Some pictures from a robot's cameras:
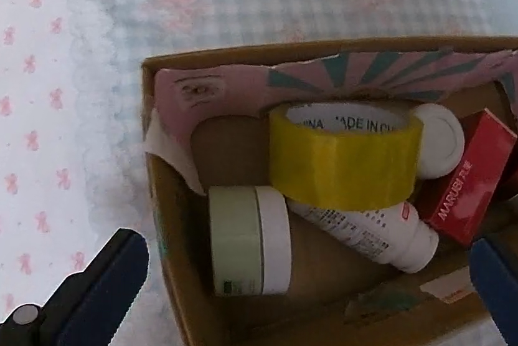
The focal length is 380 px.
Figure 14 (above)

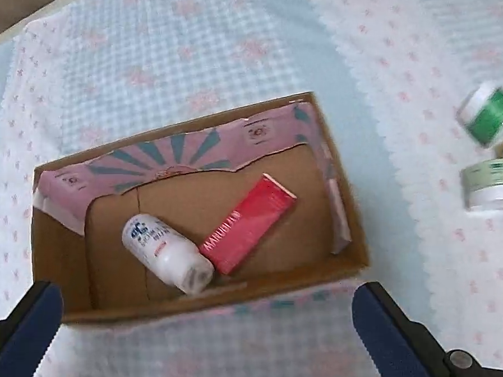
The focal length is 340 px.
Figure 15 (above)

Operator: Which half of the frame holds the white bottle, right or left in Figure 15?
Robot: left
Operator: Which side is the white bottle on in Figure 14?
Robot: right
